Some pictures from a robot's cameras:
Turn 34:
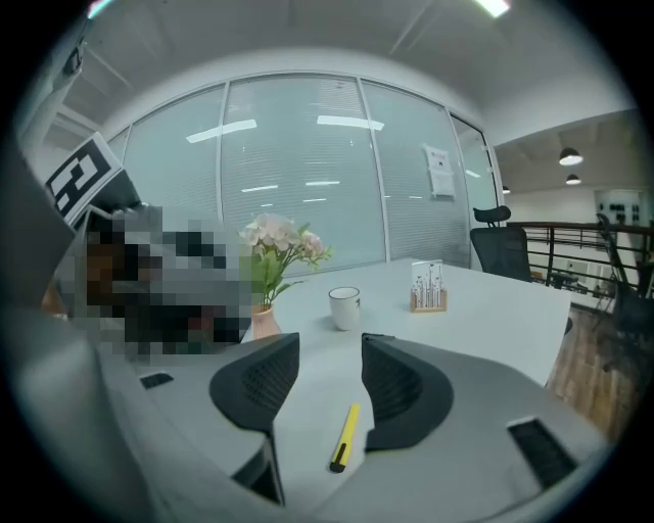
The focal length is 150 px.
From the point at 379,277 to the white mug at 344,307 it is 19 in.
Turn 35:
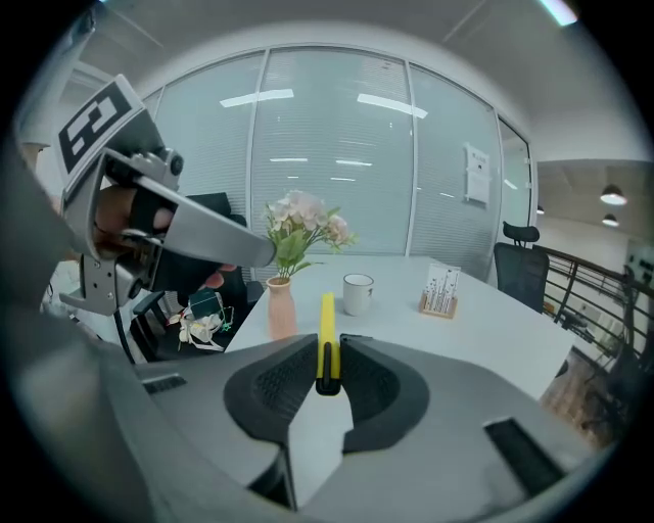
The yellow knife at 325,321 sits 5 in from the camera.
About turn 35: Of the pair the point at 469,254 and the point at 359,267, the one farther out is the point at 469,254.
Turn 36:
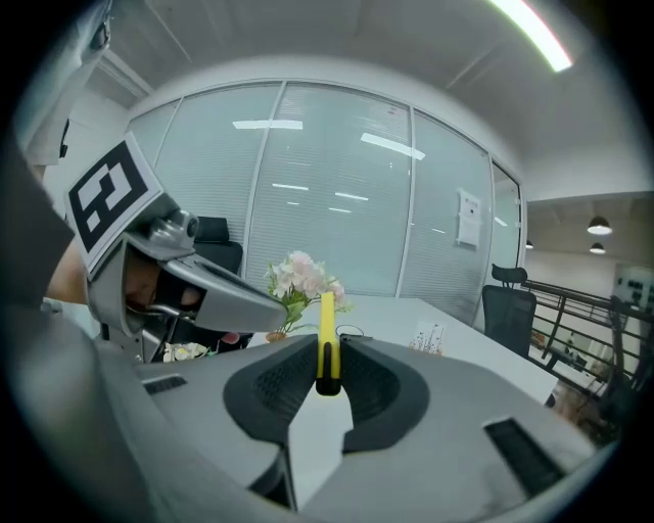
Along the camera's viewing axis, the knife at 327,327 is 5 in out.
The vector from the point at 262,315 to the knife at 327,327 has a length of 2 in.
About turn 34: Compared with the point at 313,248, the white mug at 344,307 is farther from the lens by 4 in.
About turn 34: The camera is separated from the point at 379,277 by 31 in.
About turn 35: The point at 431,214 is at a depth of 39 in.
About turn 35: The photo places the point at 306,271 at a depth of 28 in.
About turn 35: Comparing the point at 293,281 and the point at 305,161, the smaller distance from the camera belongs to the point at 293,281.
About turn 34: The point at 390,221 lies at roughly 43 in from the camera.
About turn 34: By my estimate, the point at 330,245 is 40 in from the camera.
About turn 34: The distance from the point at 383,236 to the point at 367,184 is 16 in.
